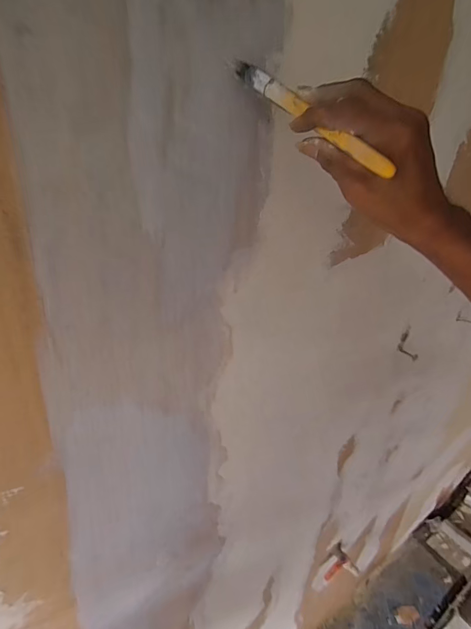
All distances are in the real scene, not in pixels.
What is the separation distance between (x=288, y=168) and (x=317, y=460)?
673 millimetres

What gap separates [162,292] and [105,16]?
0.826 ft

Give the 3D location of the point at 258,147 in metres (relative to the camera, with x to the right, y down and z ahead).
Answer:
(0.026, -0.192, 0.432)

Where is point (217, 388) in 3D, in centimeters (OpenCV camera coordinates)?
(-2.6, 11.1, 56.4)

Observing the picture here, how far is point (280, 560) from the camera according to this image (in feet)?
3.320

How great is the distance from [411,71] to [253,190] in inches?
11.65

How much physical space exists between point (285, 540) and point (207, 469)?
0.486 m

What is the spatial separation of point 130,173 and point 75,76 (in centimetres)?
8.4

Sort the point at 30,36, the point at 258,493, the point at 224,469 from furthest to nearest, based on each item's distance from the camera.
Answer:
the point at 258,493, the point at 224,469, the point at 30,36

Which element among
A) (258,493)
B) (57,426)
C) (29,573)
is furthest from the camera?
(258,493)

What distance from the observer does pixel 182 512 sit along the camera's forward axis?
2.108ft

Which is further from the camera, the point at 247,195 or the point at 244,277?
the point at 244,277

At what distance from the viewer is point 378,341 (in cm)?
81.8

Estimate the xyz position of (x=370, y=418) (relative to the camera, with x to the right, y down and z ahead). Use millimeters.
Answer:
(342, 264, 959)

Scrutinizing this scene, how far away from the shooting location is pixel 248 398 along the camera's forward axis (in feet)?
2.040

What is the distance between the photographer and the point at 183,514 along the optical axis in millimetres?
647

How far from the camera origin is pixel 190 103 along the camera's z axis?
366 mm

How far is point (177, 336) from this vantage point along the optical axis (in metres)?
0.471

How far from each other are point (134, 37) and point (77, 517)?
1.787 feet

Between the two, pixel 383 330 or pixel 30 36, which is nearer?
pixel 30 36

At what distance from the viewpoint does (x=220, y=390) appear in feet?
1.862

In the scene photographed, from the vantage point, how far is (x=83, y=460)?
0.463 m

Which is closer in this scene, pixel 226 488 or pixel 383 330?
pixel 226 488
